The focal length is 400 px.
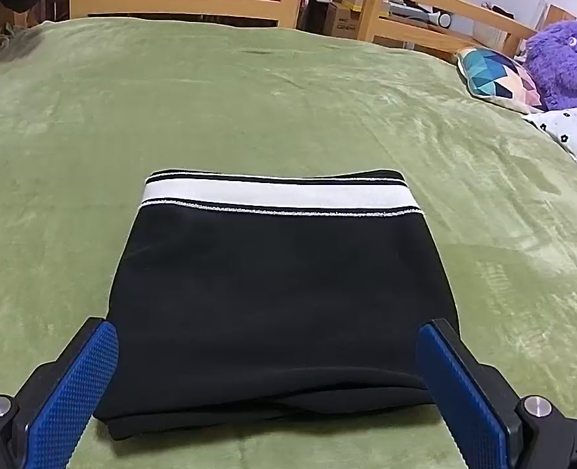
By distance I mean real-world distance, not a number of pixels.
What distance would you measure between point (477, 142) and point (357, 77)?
352 mm

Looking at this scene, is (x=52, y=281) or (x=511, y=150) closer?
(x=52, y=281)

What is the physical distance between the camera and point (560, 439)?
0.07 metres

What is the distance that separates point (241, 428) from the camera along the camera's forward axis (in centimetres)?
30.8

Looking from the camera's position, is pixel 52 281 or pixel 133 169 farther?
pixel 133 169

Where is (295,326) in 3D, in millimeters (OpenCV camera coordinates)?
(6, 79, 339)

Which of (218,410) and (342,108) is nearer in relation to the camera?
(218,410)

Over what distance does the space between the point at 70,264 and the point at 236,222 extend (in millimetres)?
192

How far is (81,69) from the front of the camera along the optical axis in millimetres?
760

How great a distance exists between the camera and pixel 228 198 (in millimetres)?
419

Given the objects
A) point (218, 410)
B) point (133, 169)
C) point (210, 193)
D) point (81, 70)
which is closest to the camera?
point (218, 410)

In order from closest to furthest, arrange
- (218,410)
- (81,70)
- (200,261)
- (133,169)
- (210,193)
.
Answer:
(218,410), (200,261), (210,193), (133,169), (81,70)

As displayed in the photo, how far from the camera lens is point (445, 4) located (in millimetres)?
1142

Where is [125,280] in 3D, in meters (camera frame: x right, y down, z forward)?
(-0.148, 0.043, 0.343)

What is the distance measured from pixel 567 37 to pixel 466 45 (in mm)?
413

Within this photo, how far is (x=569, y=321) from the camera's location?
46.8 cm

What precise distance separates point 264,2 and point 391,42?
46.2cm

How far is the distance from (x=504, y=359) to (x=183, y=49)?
3.074ft

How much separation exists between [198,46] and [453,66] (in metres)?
0.90

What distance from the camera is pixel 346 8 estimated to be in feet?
5.75

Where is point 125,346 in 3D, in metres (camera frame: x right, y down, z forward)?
(-0.128, 0.090, 0.291)

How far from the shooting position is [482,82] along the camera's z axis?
1.10 metres

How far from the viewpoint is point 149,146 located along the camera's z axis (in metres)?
0.59
